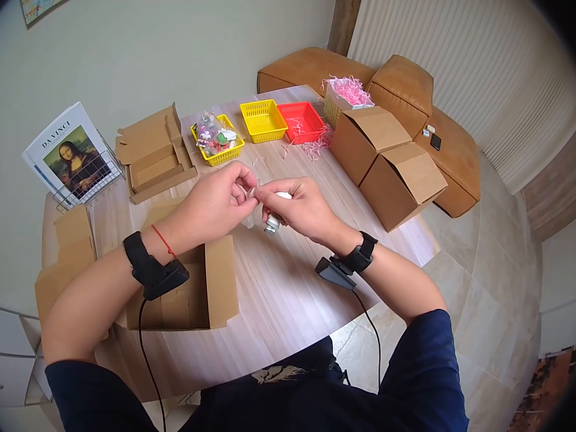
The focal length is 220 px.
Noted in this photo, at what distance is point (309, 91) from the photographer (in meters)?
0.78

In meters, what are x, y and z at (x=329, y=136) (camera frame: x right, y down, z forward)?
(0.133, -0.251, 0.667)

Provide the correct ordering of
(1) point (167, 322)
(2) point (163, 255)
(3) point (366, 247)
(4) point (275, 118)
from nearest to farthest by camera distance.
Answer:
(2) point (163, 255) → (3) point (366, 247) → (1) point (167, 322) → (4) point (275, 118)

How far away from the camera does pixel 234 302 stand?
29.9cm

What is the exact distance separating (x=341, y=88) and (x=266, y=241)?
50.9 cm

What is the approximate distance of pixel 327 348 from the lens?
1.795 feet

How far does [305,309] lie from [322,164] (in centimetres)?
39.8

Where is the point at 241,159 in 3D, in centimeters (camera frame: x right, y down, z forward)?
(-13.1, -16.2, 61.2)

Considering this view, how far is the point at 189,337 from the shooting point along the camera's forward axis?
392mm

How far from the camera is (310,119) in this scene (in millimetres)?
704

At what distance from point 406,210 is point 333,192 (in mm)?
204

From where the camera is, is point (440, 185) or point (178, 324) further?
point (440, 185)

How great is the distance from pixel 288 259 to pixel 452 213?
1.66 m

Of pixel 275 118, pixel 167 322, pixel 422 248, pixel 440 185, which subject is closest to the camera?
pixel 167 322

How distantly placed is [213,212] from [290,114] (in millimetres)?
571

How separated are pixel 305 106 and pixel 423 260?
598mm

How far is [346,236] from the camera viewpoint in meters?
0.31

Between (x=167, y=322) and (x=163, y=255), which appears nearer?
(x=163, y=255)

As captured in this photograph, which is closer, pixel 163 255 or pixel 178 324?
pixel 163 255

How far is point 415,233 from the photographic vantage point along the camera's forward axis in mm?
565

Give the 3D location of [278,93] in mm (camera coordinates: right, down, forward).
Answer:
(-31, -477, 777)

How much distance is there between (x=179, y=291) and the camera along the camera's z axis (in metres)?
0.43

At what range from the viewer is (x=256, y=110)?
0.68 m
